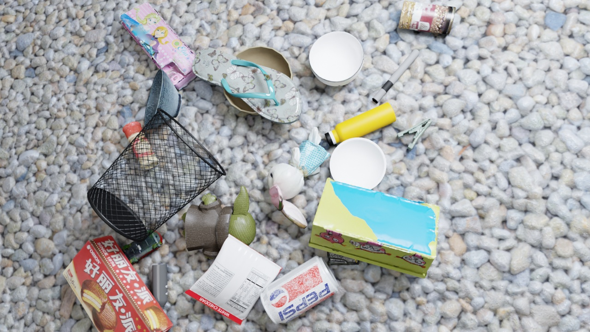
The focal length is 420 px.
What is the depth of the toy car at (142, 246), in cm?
89.0
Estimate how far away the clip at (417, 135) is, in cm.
85.8
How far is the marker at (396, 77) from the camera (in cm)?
89.0
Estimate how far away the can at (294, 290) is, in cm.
80.3
